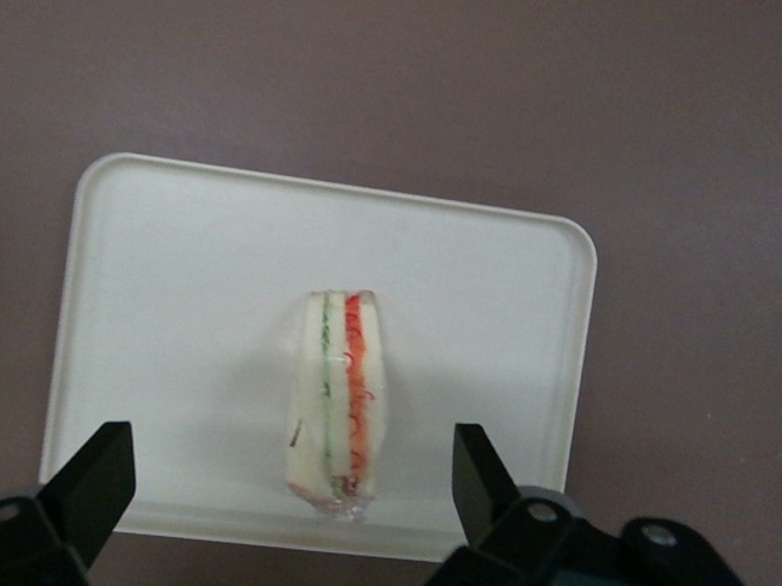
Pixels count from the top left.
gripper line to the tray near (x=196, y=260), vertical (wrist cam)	up by 12 millimetres
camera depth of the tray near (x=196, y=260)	392 millimetres
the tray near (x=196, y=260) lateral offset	left by 89 millimetres
